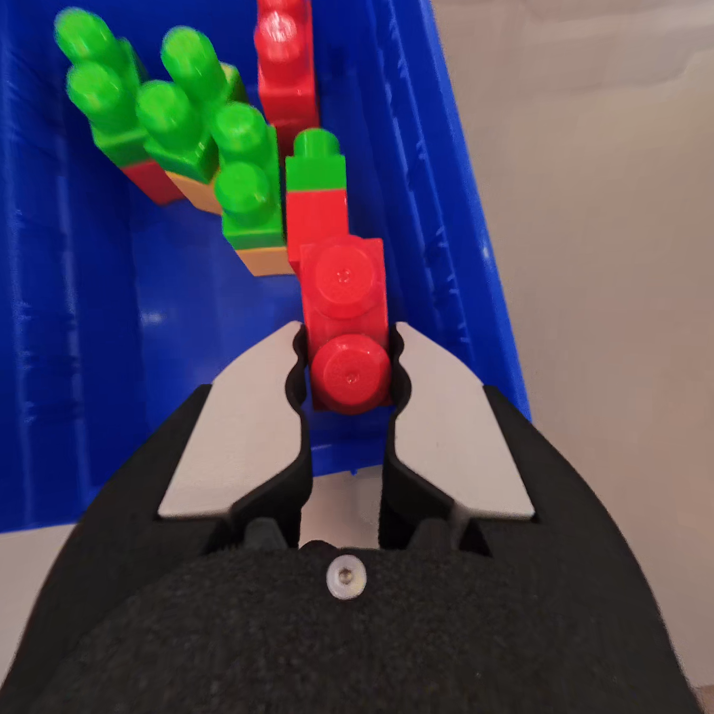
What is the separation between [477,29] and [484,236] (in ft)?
0.822

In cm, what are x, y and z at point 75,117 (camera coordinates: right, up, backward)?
(-17.4, 14.7, -19.6)

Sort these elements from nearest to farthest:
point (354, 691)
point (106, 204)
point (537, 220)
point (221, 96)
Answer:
point (354, 691), point (221, 96), point (106, 204), point (537, 220)

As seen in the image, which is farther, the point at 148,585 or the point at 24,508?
the point at 24,508

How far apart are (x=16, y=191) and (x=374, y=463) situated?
8.72 inches

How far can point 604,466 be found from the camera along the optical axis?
0.219 meters

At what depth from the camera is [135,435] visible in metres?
0.202

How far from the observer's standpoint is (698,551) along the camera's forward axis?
0.213 m

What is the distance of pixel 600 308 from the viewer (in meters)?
0.231

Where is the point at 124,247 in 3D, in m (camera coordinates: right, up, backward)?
(-0.159, 0.075, -0.219)

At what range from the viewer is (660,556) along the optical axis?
0.213 meters

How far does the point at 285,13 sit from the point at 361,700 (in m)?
0.263

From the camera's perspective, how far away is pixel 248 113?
0.156 m

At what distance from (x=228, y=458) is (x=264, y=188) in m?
0.134

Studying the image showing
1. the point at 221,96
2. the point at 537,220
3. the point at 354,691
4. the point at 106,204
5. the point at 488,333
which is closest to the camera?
the point at 354,691

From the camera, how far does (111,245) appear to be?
20.8 centimetres

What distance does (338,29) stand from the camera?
0.216m

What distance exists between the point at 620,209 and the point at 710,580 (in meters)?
0.252

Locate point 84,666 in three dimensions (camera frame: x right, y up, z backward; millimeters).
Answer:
(-34, -39, -41)

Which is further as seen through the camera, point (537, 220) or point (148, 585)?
point (537, 220)

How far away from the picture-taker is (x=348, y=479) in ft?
0.709

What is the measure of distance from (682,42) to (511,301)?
0.255 metres
